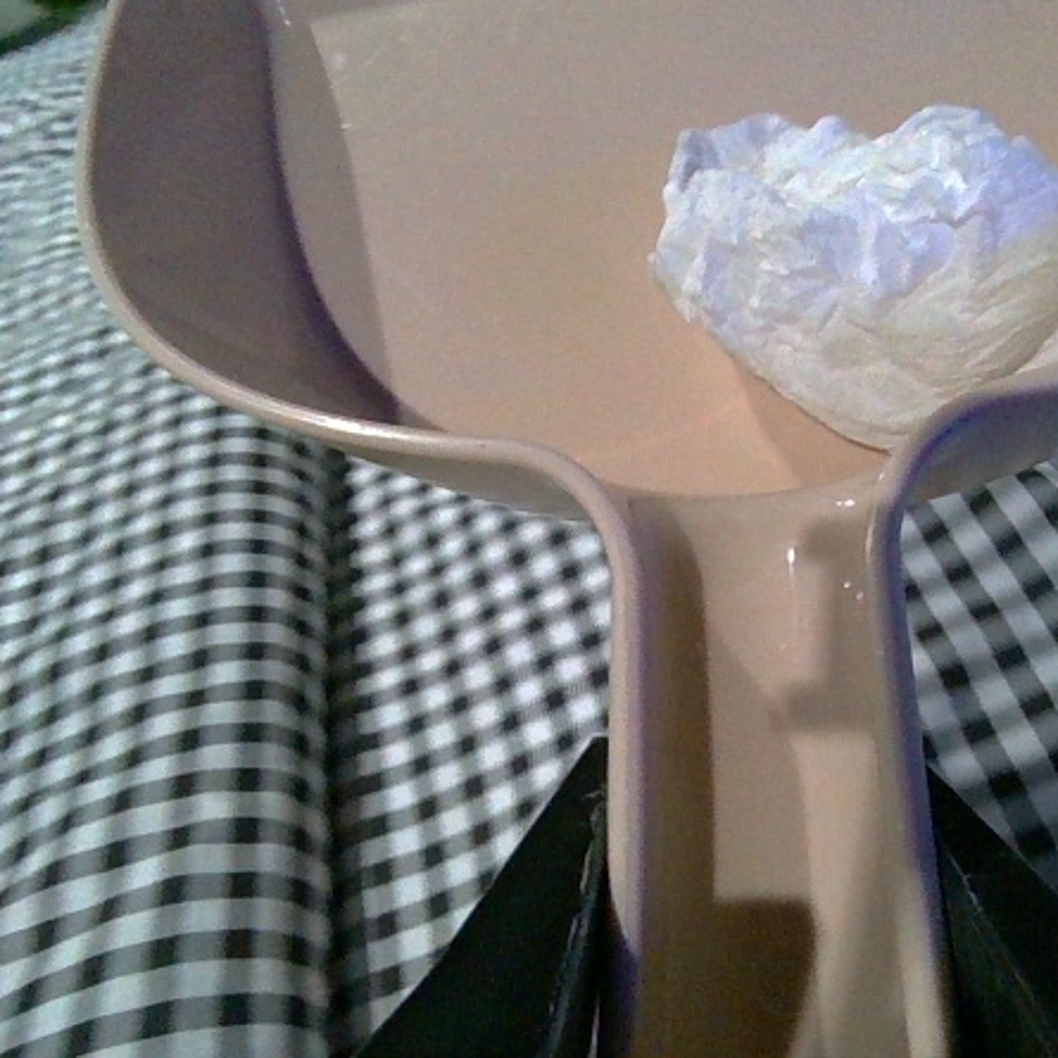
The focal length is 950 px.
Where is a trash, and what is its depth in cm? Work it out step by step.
Position in the image: (880, 253)
Edges: (790, 401), (1007, 136)
Size in the image = √((1007 - 790)² + (401 - 136)²) = 343 px
Actual size ≈ 5.2 cm
Depth = focal length · actual size / size in the image = 950 · 5.2 / 343 = 14.4 cm
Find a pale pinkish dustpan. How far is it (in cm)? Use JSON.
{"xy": [479, 203], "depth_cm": 20.2}
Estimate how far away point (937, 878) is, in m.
0.08
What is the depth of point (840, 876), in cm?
8.6
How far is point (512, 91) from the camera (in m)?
0.21
